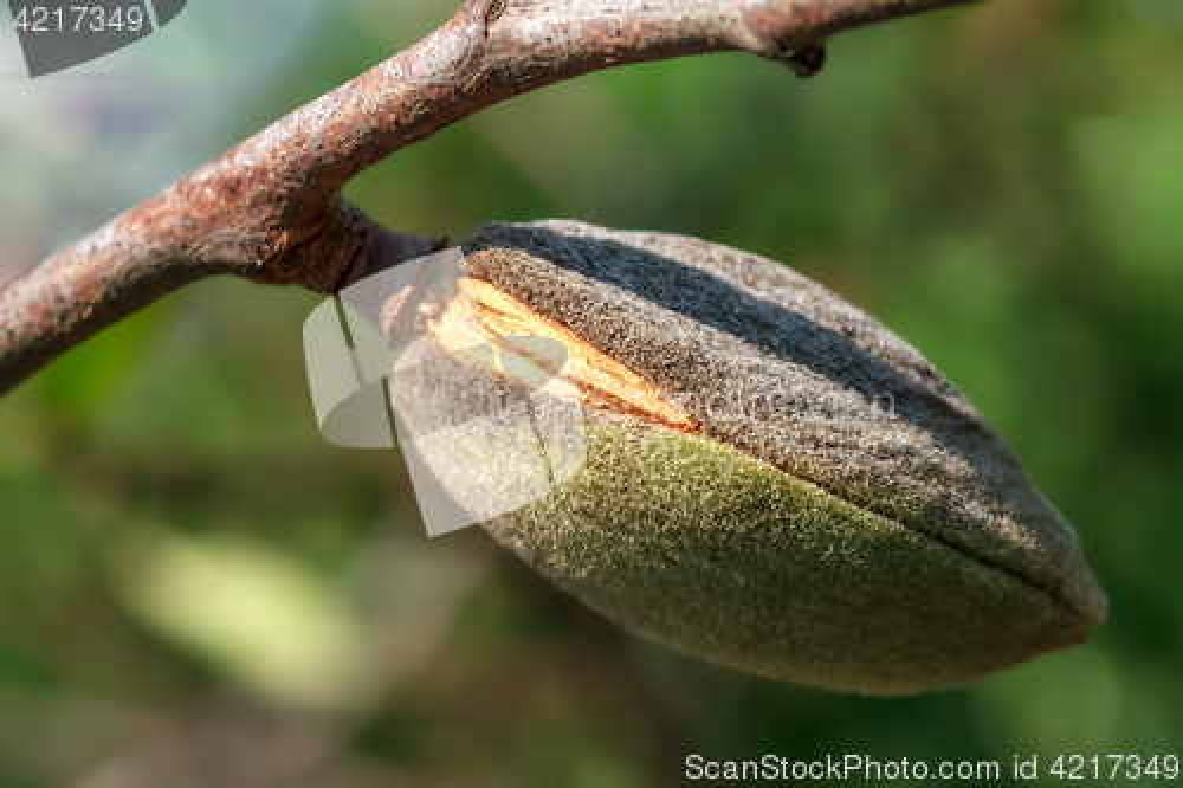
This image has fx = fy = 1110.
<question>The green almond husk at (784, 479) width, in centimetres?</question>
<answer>about 2.1 cm</answer>
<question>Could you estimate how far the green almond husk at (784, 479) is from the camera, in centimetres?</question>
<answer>about 5.9 cm</answer>
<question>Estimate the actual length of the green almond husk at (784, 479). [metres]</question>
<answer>about 0.040 m</answer>
